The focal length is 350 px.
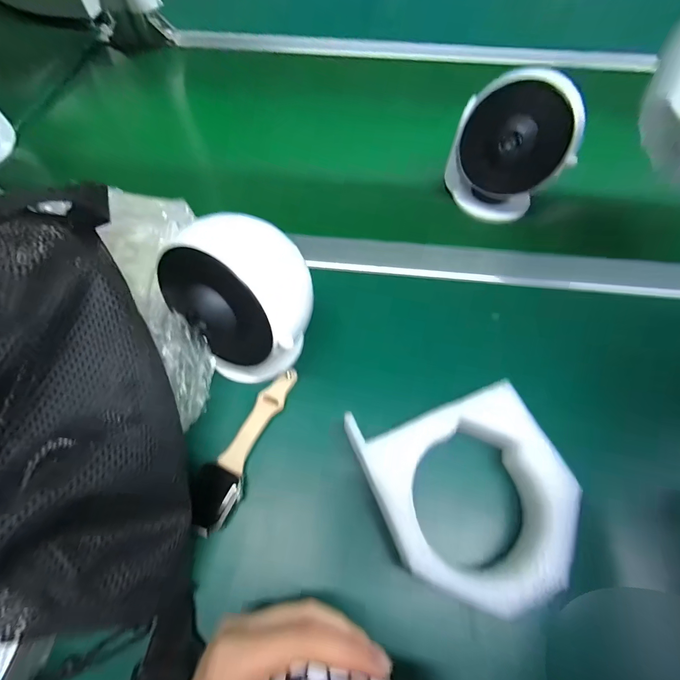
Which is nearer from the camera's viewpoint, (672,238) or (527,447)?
(527,447)

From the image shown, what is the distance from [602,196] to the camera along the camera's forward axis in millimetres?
378

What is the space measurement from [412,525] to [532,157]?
338mm

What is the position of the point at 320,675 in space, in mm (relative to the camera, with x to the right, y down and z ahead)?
(-9, 150, 156)

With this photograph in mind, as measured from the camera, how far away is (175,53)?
617mm

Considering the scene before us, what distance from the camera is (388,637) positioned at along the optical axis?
0.227m

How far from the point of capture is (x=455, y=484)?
27.9cm

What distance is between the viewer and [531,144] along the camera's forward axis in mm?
317

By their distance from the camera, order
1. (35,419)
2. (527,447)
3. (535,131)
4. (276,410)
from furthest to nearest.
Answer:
(535,131) > (276,410) > (527,447) > (35,419)

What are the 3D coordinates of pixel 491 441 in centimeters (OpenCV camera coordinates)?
(11.2, 7.5, 25.8)

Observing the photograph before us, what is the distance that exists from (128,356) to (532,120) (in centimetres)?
38.3

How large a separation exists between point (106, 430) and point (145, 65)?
747 millimetres

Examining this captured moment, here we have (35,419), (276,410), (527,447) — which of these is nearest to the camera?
(35,419)

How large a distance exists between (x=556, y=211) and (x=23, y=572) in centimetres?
54.8

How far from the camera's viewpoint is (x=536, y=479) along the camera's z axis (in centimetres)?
23.1

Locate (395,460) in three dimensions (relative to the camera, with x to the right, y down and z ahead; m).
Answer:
(0.037, 0.082, 0.237)

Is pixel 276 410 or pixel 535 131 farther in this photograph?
pixel 535 131

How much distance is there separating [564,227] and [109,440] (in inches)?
19.36

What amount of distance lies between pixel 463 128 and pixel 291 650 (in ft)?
1.395

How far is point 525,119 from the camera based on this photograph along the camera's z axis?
0.317m

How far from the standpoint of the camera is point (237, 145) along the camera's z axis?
78.4 centimetres

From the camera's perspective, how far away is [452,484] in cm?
28.0

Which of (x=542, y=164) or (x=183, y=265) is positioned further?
(x=542, y=164)
